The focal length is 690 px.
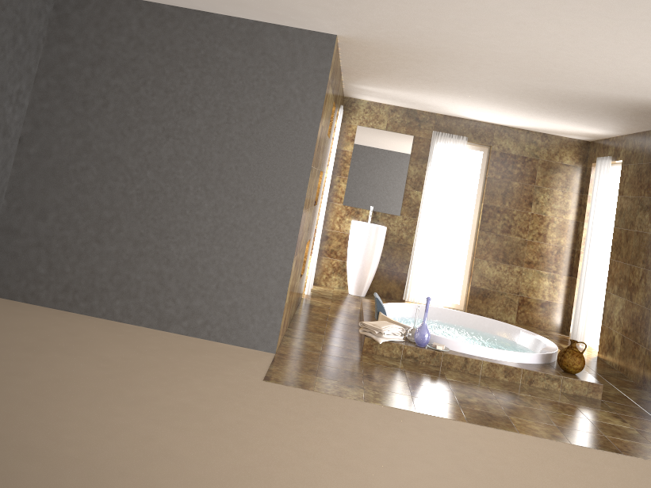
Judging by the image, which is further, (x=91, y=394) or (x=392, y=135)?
(x=392, y=135)

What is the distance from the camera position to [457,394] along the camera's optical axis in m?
5.36

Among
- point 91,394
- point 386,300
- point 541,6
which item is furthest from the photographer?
point 386,300

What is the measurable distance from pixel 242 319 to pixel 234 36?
7.22 feet

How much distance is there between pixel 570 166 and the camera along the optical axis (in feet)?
29.7

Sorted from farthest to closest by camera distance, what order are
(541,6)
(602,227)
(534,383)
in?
1. (602,227)
2. (534,383)
3. (541,6)

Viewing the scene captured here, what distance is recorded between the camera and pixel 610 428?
208 inches

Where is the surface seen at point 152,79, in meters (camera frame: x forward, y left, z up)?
(5.38, 1.39, 1.30)

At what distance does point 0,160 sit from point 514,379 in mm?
4471

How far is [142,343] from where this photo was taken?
5103mm

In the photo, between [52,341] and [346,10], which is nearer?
[346,10]

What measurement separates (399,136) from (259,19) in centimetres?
416

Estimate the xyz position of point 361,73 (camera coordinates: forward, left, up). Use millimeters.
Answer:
(6941, -370, 1749)

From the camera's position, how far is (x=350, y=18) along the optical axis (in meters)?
4.66

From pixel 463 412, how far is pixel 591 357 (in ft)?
11.6

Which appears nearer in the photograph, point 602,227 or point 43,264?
point 43,264

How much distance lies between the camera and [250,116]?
5.37 m

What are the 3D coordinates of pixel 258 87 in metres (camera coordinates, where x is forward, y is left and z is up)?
(5.35, 0.53, 1.23)

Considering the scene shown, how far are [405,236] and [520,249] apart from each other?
1506 millimetres

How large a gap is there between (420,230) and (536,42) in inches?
195

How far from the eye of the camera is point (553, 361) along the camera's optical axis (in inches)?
259

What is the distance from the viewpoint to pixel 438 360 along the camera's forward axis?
6.09 metres

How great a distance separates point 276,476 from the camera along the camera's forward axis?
343 centimetres
